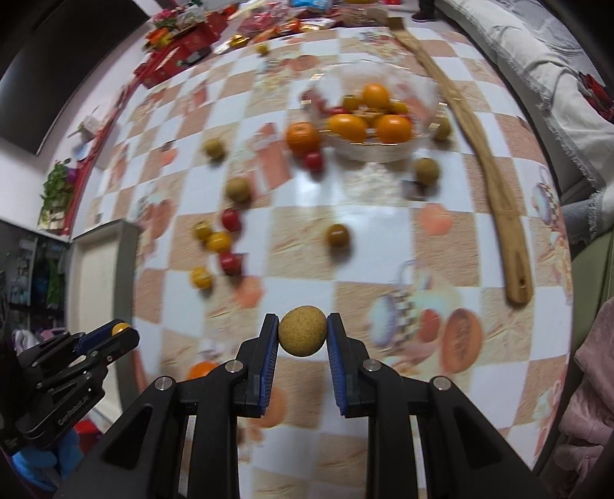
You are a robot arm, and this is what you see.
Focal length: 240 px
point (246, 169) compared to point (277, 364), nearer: point (277, 364)
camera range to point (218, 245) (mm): 206
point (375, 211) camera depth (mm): 189
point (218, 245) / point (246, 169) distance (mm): 91
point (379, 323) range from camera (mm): 171
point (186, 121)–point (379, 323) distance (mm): 387
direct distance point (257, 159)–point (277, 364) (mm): 204
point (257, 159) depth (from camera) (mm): 234
